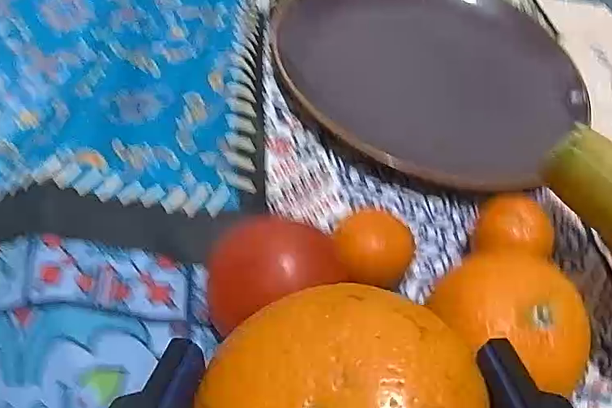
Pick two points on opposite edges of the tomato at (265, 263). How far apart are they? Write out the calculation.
Physical size ≈ 4.5 cm
Edges: (208, 290), (327, 235)
Size in pixels = √((327 - 208)² + (290 - 235)²) = 131 px
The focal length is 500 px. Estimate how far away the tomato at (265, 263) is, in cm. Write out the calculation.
Distance = focal length × physical size / size in pixels = 500 × 4.5 / 131 = 17.2 cm
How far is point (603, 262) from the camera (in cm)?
22.3
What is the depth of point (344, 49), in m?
0.275
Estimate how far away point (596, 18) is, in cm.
39.9
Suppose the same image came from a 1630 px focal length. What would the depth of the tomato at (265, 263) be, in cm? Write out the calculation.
Distance = focal length × physical size / size in pixels = 1630 × 4.5 / 131 = 56.0 cm
